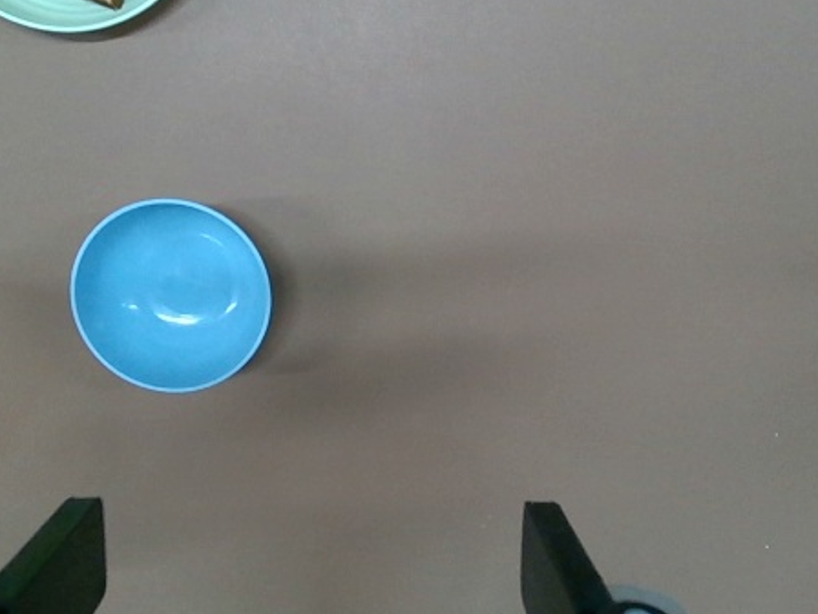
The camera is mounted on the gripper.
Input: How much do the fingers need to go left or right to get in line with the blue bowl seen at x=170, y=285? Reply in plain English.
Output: Should be 128 millimeters to the left.
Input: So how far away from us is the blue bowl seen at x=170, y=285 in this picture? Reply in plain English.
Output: 509 millimeters.
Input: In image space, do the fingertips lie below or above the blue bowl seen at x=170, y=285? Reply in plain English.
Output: The fingertips appear below the blue bowl seen at x=170, y=285 in the shot.
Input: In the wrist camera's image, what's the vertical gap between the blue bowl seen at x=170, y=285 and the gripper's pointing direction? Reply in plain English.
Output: Just 5 millimeters up.
